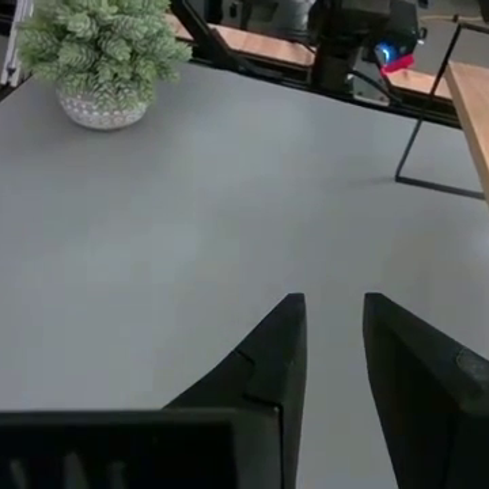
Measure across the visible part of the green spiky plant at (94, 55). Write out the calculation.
Actual size ≈ 15.6 cm
Edge pixels: (19, 55), (189, 55)
Size in the image = 189 − 19 = 170 px
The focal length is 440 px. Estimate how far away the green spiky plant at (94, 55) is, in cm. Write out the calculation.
Distance from the camera = focal length × actual size ÷ size in the image = 440 × 15.6 ÷ 170 = 40.4 cm
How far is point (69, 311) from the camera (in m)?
0.326
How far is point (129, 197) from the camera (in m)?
0.419
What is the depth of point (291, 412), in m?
0.069
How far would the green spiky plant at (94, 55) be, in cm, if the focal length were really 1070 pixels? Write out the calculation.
Distance from the camera = focal length × actual size ÷ size in the image = 1070 × 15.6 ÷ 170 = 98.2 cm
